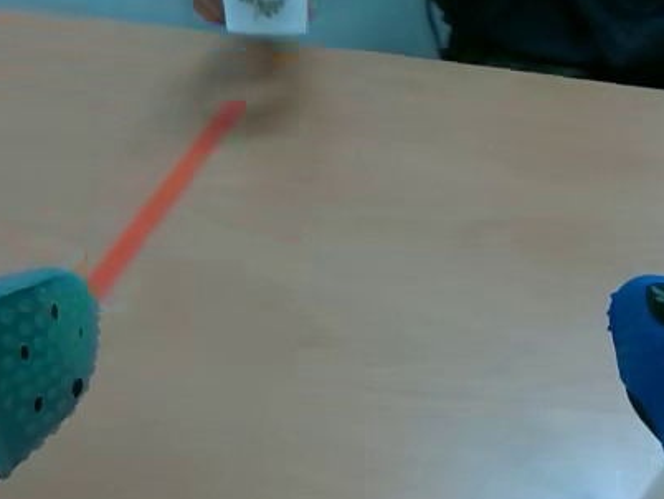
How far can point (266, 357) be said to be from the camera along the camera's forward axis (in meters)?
0.39

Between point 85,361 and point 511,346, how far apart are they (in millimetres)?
293

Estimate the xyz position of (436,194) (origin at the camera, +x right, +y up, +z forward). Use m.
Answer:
(0.075, 0.040, 0.461)

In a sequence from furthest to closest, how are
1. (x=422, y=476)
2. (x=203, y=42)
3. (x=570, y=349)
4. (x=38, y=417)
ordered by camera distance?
1. (x=203, y=42)
2. (x=570, y=349)
3. (x=422, y=476)
4. (x=38, y=417)

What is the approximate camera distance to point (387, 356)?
37.6cm

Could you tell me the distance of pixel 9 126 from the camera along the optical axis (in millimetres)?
583

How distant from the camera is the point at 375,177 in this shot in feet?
1.58

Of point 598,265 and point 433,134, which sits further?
point 433,134

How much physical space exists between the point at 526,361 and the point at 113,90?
0.44 m

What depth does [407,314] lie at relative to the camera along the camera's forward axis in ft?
1.29

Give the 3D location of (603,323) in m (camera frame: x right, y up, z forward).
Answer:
(0.163, -0.044, 0.370)

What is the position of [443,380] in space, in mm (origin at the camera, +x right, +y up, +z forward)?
(63, -74, 360)

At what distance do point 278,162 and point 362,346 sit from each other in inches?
7.22

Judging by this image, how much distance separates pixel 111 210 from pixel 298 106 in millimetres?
171

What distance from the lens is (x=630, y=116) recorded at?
1.614 ft

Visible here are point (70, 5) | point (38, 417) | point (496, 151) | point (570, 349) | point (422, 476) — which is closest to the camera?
point (38, 417)

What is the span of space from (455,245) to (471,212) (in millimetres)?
32

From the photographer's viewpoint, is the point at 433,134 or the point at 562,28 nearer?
the point at 433,134

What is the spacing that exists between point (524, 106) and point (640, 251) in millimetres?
171

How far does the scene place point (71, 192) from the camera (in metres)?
0.51

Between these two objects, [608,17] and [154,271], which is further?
[608,17]

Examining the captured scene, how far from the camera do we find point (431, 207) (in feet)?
1.49

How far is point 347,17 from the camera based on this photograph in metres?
1.09
